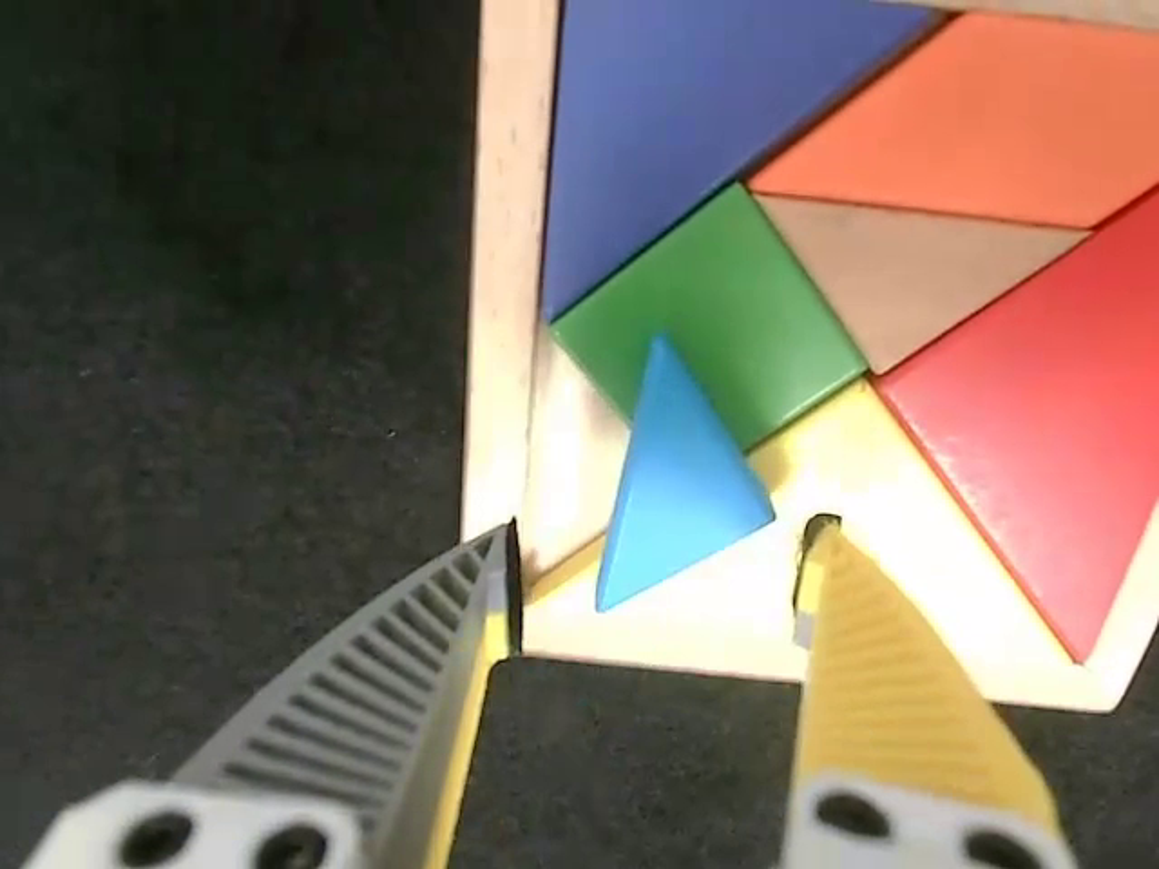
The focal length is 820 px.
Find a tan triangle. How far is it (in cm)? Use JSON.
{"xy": [924, 274], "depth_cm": 12.7}
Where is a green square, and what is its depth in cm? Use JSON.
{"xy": [725, 315], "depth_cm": 12.8}
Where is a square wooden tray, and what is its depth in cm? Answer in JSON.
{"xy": [506, 274], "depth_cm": 12.9}
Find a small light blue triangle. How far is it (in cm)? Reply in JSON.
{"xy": [674, 480], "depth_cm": 11.7}
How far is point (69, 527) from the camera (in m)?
0.158
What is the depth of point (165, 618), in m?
0.166
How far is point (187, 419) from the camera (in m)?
0.147
